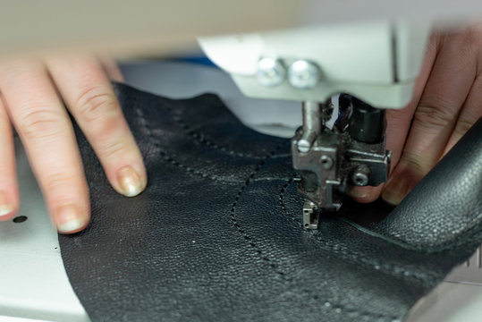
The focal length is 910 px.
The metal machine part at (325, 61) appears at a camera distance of 33.6 centimeters.
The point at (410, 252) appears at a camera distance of 38.6 centimeters.
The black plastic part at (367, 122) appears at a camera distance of 38.5 centimeters.
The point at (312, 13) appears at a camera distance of 27.8 centimeters.
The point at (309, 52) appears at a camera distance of 33.6 centimeters.
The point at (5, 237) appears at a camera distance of 45.6 centimeters.
